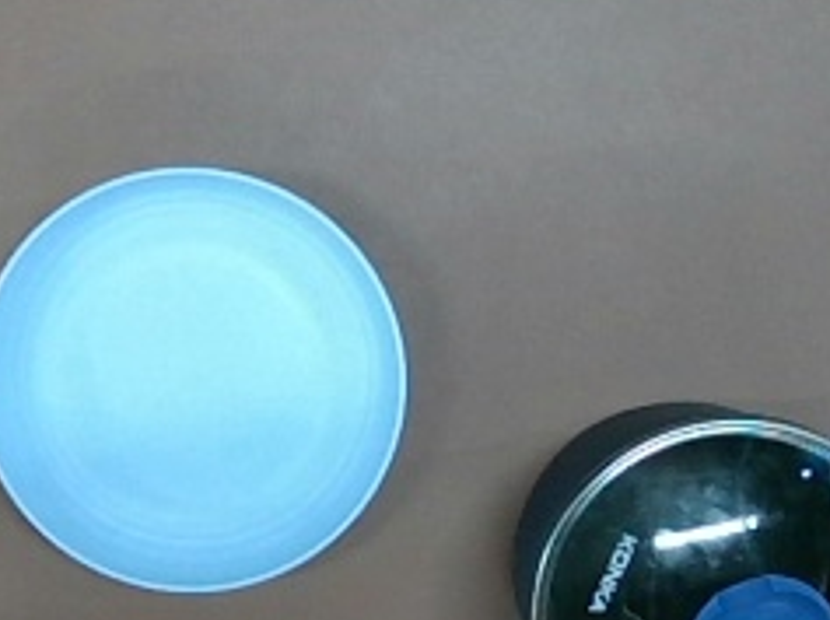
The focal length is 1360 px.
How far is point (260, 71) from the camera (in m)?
0.628
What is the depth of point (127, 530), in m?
0.643
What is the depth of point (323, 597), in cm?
65.8
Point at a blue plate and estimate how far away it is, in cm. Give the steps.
Position in the image: (187, 359)
Edge pixels: (190, 169), (190, 590)
Apparent span = 590 - 169 = 421 px
True span: about 19.6 cm
Depth = focal length * true span / apparent span = 1360 * 19.6 / 421 = 63.3 cm
